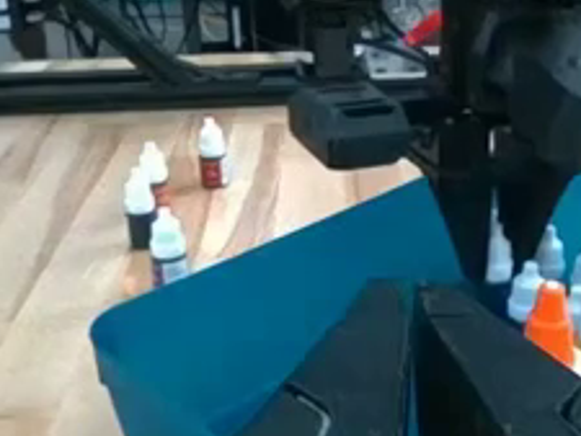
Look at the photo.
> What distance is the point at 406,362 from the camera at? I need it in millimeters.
Roughly 82mm from the viewpoint.
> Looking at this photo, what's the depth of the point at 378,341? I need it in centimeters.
Approximately 8.5cm.
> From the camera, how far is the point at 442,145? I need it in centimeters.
It's roughly 34.0cm from the lens.
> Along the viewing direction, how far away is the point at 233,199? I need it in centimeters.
Close to 58.1cm.
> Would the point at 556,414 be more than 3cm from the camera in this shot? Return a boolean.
True
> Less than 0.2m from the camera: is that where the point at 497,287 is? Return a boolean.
False
